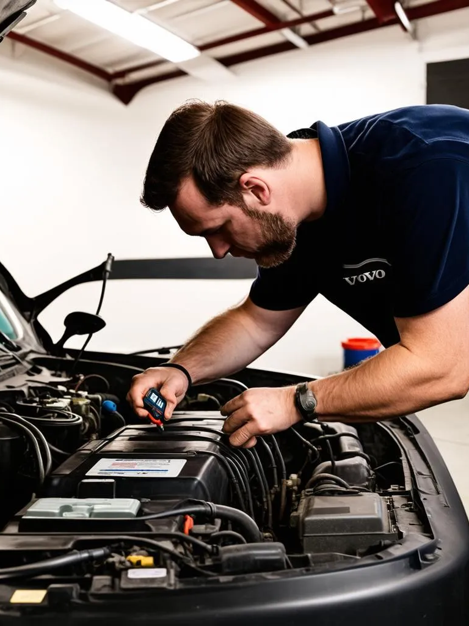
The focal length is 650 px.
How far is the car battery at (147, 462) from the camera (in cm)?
135.9
